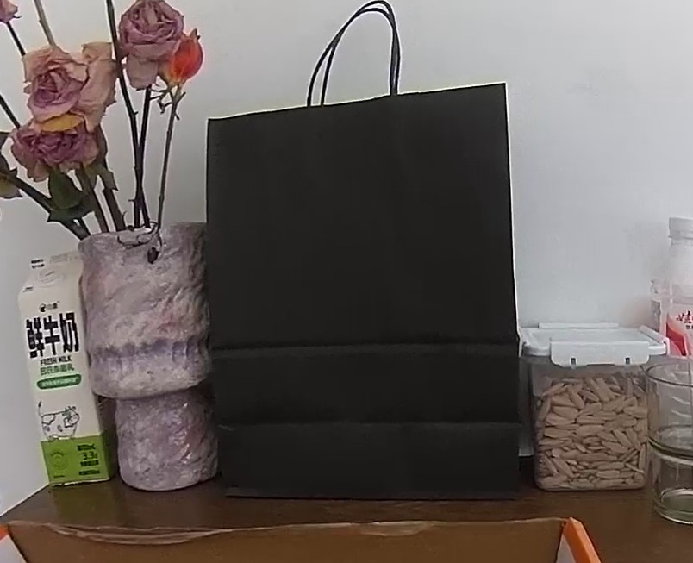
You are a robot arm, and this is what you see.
**Question:** Is it more than 84 cm from the camera to pixel (339,215)?
**Answer:** no

**Question:** What's the camera's distance to pixel (495,548)? Give it in centimetres. Just the number.
**Answer:** 28.4

**Question:** Where along the depth axis is pixel (133,320), counting from the camera? Give it in centimetres. Just the number.
**Answer:** 54.2

**Question:** What distance separates pixel (402,28) from the camera? Give it in centimetres. Just the number.
**Answer:** 59.1

**Question:** What's the straight distance from pixel (339,215) over to pixel (646,184)? Give it in centimetres. Just the number.
**Answer:** 28.4

**Question:** what is distance of pixel (558,120) to the camera
Give it in centimetres. Just the number.
**Answer:** 56.4

**Question:** the depth at pixel (463,205)? Give it in centimetres. Just the number.
**Answer:** 47.8

